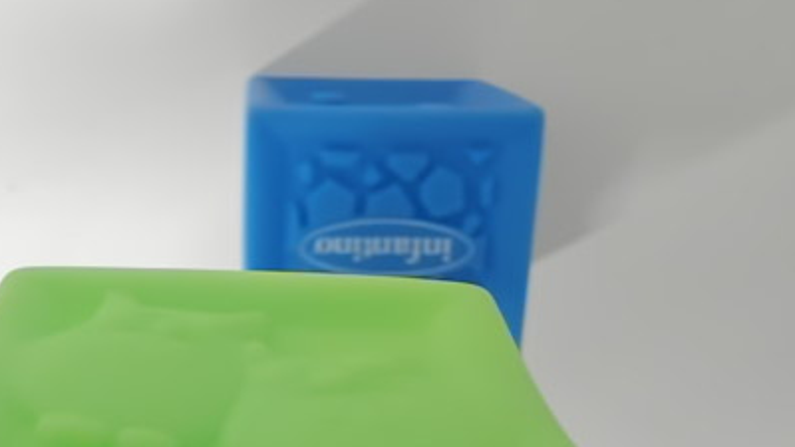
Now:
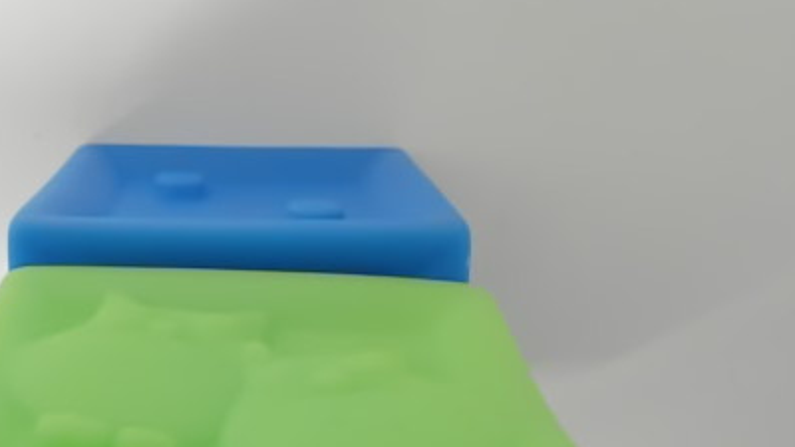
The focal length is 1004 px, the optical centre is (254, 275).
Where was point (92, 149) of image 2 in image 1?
[260, 78]
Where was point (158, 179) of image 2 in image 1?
[319, 93]
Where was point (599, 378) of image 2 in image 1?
[618, 253]
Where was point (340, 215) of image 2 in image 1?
[454, 108]
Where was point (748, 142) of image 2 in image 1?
[727, 77]
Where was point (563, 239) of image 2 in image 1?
[593, 148]
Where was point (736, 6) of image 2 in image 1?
out of view
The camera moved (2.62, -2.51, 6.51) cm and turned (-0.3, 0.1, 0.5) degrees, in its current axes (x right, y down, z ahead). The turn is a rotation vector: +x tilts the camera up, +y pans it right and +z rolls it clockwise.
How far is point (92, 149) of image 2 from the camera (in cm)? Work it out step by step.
Match in image 1: (260, 78)
Lens distortion: small
Corrected for the turn = (260, 78) rotated by (0.3, -0.1, -0.5) degrees = (257, 72)
Shift in x = 257 - 92 = 165 px
Pixels from centre = 257 - 254 = 3 px
Depth = (focal length * move right - pixels from centre * move ahead) / shift = (1004 * 2.62 - 3 * 6.51) / 165 = (2630.48 - 19.53) / 165 = 2610.95 / 165 = 15.8 cm
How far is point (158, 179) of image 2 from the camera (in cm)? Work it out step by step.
Match in image 1: (319, 93)
Lens distortion: small
Corrected for the turn = (319, 93) rotated by (0.3, -0.1, -0.5) degrees = (316, 87)
Shift in x = 316 - 158 = 158 px
Pixels from centre = 316 - 254 = 62 px
Depth = (focal length * move right - pixels from centre * move ahead) / shift = (1004 * 2.62 - 62 * 6.51) / 158 = (2630.48 - 403.62) / 158 = 2226.86 / 158 = 14.1 cm
